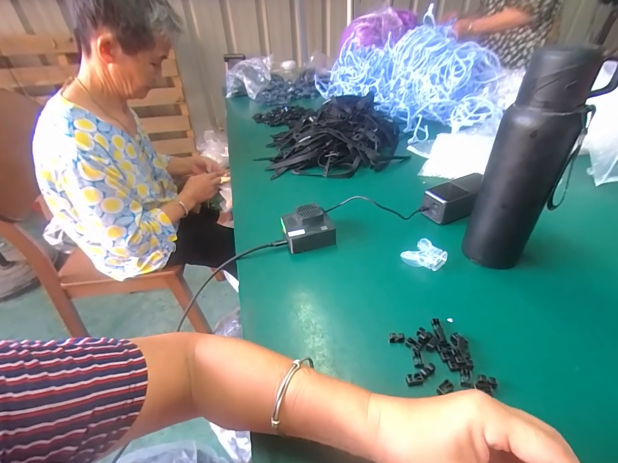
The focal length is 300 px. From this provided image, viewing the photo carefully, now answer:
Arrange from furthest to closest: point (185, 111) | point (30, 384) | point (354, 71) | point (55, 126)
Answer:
point (185, 111), point (354, 71), point (55, 126), point (30, 384)

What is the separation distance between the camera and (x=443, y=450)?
17.9 centimetres

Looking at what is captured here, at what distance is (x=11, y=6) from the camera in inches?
62.69

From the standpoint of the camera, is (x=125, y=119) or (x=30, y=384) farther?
(x=125, y=119)

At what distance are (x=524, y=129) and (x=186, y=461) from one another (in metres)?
0.879

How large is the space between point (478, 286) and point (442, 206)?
0.477 ft

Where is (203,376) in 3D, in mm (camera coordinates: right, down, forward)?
(-96, 133, 270)

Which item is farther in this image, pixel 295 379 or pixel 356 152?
pixel 356 152

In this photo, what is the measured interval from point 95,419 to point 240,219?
1.340 feet

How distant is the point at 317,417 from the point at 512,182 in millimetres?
339

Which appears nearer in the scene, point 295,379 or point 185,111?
point 295,379

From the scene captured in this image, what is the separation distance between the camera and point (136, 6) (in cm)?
61.2

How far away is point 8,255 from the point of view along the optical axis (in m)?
1.559

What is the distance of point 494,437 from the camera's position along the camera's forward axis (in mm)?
175

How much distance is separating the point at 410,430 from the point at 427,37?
1.142 m

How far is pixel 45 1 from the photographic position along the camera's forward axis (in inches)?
65.37

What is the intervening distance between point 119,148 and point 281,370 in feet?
2.330

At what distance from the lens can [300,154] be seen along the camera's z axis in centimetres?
72.7

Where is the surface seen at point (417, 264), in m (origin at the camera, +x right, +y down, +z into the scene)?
(0.162, 0.049, 0.444)

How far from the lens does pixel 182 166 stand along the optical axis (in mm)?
1024

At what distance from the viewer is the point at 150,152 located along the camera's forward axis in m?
0.882

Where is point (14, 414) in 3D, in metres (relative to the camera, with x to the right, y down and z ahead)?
(-0.170, 0.105, 0.171)

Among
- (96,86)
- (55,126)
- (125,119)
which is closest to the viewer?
(55,126)
